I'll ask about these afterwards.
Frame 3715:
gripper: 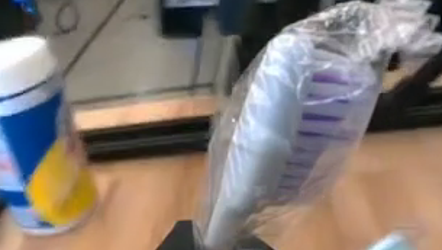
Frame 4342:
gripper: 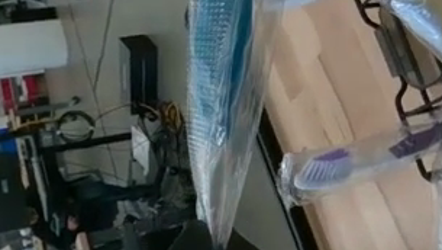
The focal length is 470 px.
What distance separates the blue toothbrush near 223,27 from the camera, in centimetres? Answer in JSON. {"estimate_cm": 10.1}
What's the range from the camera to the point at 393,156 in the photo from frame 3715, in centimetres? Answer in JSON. {"estimate_cm": 62.7}
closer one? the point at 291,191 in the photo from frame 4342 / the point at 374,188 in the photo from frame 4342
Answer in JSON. {"estimate": "point at 291,191 in the photo from frame 4342"}
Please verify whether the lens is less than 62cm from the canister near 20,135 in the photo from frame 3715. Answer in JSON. {"estimate": true}
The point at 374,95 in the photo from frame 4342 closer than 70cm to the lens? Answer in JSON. {"estimate": true}
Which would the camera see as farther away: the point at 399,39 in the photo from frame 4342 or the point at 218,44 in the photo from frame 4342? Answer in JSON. {"estimate": "point at 399,39 in the photo from frame 4342"}
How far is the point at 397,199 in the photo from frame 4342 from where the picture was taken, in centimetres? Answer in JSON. {"estimate_cm": 45.2}
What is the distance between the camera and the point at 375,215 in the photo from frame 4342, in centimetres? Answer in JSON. {"estimate_cm": 47.6}
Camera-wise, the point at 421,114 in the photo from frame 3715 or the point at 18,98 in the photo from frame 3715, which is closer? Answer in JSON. {"estimate": "point at 18,98 in the photo from frame 3715"}
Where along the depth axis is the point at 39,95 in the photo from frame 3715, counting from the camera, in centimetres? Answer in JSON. {"estimate_cm": 47.5}
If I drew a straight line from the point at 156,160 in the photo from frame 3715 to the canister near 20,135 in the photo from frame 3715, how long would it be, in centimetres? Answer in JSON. {"estimate_cm": 24.2}
